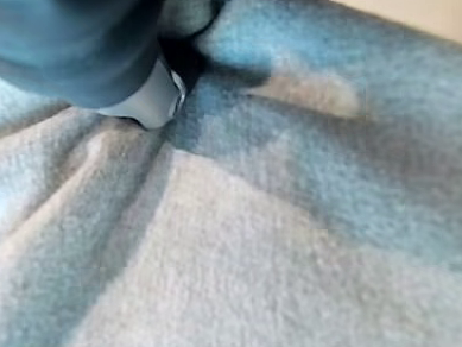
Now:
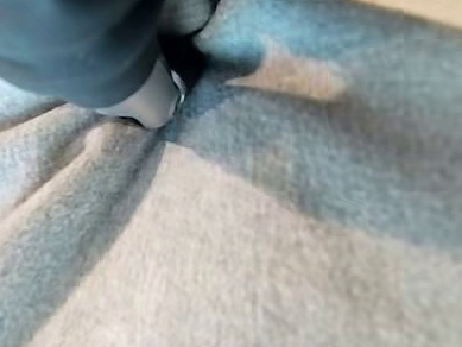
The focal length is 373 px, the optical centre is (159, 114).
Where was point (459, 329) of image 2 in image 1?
moved
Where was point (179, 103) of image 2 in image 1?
moved
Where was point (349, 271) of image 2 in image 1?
moved
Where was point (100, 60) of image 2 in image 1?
on the gripper
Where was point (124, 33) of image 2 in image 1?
on the gripper
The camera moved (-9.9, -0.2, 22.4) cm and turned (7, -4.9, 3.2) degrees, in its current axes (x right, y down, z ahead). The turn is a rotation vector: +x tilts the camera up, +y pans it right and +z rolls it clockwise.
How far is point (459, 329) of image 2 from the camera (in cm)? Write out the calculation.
Same point in image 1: it moved, so can't triangulate
Estimated depth ≈ 7.1 cm
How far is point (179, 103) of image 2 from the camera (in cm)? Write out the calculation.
Same point in image 1: it moved, so can't triangulate
Estimated depth ≈ 10.4 cm
